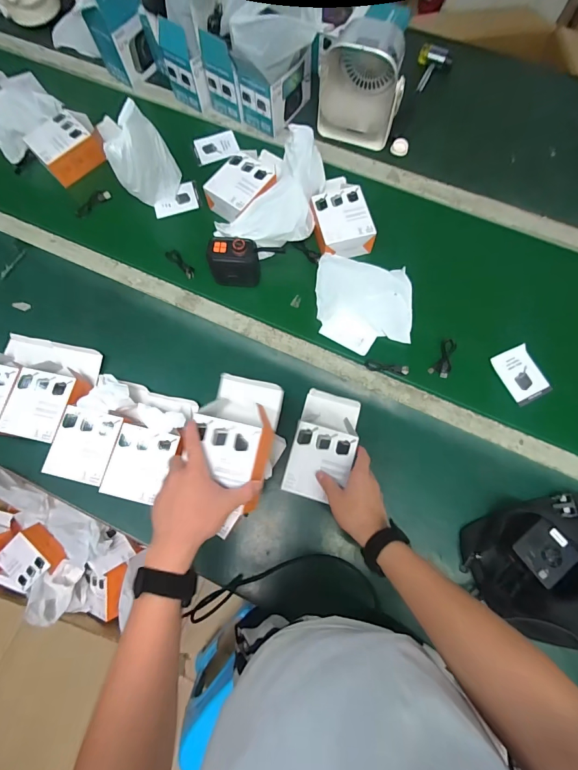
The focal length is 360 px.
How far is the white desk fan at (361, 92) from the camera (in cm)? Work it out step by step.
Opposite edges: (364, 16), (364, 149)
True size ≈ 26.4 cm
Apparent size = 149 − 16 = 133 px
Depth = focal length × true size ÷ apparent size = 360 × 26.4 ÷ 133 = 71.5 cm
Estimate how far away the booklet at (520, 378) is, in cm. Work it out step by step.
Opposite edges: (505, 351), (535, 399)
True size ≈ 10.3 cm
Apparent size = √((535 − 505)² + (399 − 351)²) = 57 px
Depth = focal length × true size ÷ apparent size = 360 × 10.3 ÷ 57 = 65.1 cm
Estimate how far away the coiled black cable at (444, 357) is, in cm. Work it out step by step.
Opposite edges: (452, 339), (439, 377)
True size ≈ 7.5 cm
Apparent size = √((452 − 439)² + (377 − 339)²) = 40 px
Depth = focal length × true size ÷ apparent size = 360 × 7.5 ÷ 40 = 67.5 cm
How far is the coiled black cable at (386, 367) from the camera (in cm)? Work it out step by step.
Opposite edges: (364, 365), (409, 371)
True size ≈ 8.3 cm
Apparent size = √((409 − 364)² + (371 − 365)²) = 45 px
Depth = focal length × true size ÷ apparent size = 360 × 8.3 ÷ 45 = 66.4 cm
